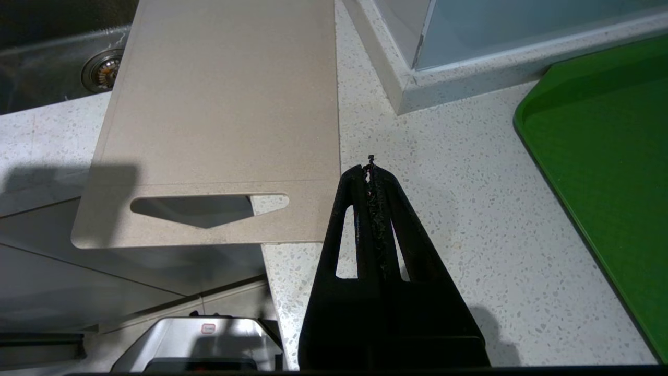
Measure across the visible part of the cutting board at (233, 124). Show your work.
Actual size ≈ 25.0 cm
Edge pixels: (103, 124), (337, 124)
Size in pixels = 337 − 103 = 234 px
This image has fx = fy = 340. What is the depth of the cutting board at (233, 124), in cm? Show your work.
Depth = focal length × actual size ÷ size in pixels = 340 × 25.0 ÷ 234 = 36.3 cm
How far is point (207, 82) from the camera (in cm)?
37.8
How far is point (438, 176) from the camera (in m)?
0.327
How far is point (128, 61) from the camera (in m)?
0.392
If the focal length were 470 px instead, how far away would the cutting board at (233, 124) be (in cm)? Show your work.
Depth = focal length × actual size ÷ size in pixels = 470 × 25.0 ÷ 234 = 50.2 cm
